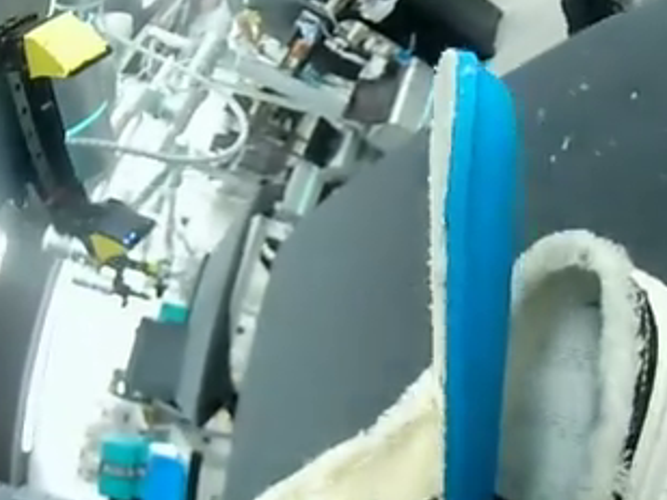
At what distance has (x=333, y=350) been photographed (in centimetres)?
37.2

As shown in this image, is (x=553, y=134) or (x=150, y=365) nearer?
(x=553, y=134)

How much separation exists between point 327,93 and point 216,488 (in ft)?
5.935

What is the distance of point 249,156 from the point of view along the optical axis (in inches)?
159.69

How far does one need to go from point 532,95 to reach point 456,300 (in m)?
0.235

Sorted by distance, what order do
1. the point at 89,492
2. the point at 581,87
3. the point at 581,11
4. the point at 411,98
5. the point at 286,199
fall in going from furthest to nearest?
1. the point at 89,492
2. the point at 286,199
3. the point at 411,98
4. the point at 581,11
5. the point at 581,87

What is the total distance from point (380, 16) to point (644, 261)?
2139mm

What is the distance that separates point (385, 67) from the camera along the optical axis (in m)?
2.156

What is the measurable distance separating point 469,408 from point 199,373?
1.289 meters

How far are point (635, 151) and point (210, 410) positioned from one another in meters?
1.213

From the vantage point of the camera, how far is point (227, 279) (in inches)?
50.19

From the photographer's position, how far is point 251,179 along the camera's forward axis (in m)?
4.067

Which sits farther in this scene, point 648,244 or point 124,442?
point 124,442

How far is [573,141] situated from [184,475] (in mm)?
1362

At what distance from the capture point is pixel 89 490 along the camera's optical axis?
3.997 meters

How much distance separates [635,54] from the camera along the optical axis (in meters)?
0.186

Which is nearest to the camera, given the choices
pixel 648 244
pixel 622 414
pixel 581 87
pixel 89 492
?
pixel 622 414

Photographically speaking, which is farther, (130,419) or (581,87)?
(130,419)

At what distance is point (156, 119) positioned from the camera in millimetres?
1721

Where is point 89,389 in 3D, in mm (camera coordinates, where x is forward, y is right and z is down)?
(4328, -2753, 1294)

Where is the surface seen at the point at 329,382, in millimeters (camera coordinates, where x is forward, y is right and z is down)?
(358, -5, 105)

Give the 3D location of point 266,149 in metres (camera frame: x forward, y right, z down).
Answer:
(4.094, -0.637, -0.914)

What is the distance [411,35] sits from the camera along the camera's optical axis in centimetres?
204.3
